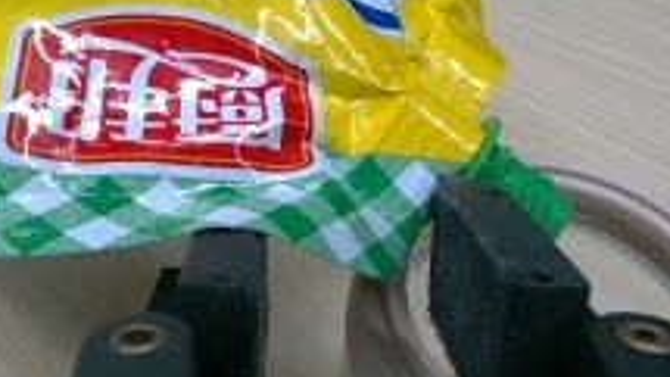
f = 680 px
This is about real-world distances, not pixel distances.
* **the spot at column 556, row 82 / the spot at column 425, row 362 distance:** 25.4 centimeters.
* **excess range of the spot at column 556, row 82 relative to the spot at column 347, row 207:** 23.1 centimeters.
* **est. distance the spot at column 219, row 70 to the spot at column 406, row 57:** 3.6 centimeters.
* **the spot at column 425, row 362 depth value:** 11.6 centimeters.
